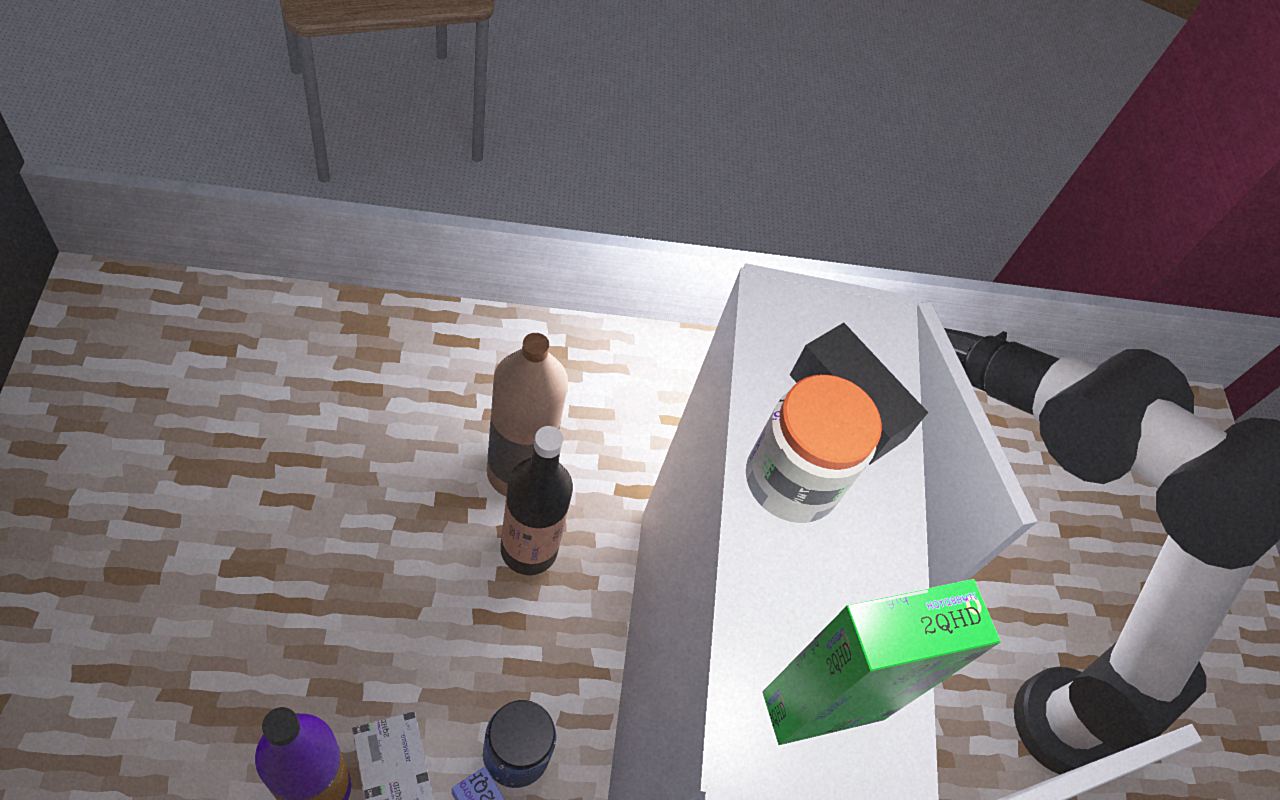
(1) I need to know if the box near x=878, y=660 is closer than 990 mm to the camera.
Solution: Yes
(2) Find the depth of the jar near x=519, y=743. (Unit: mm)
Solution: 1100 mm
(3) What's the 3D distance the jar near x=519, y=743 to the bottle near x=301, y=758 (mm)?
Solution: 247 mm
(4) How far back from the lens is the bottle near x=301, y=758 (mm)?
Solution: 940 mm
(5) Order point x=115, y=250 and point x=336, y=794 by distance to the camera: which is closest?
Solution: Point x=336, y=794
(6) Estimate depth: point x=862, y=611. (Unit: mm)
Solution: 568 mm
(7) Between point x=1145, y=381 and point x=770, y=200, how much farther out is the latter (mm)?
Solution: 1652 mm
